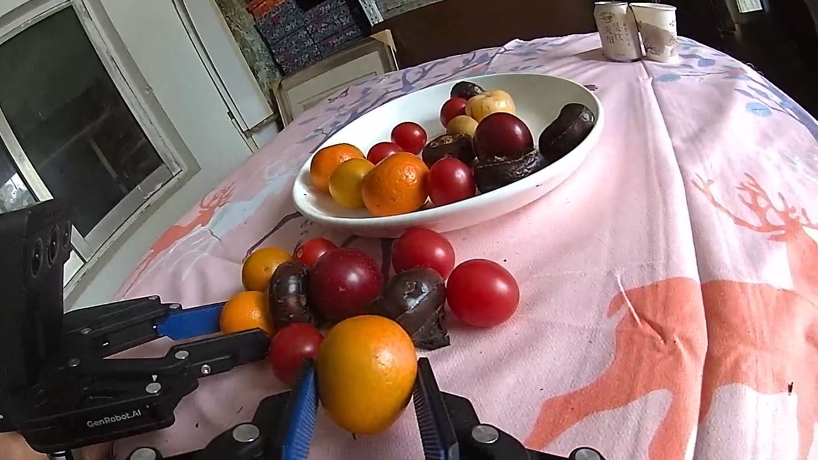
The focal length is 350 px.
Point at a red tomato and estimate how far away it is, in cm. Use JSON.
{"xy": [482, 291], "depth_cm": 13.4}
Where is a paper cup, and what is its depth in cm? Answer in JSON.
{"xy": [614, 38], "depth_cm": 30.3}
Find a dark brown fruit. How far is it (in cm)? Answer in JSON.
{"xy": [573, 125], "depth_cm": 16.7}
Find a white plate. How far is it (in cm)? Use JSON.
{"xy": [539, 96], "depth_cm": 25.7}
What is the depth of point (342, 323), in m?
0.121
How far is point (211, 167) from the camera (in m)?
1.367
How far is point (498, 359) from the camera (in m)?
0.131
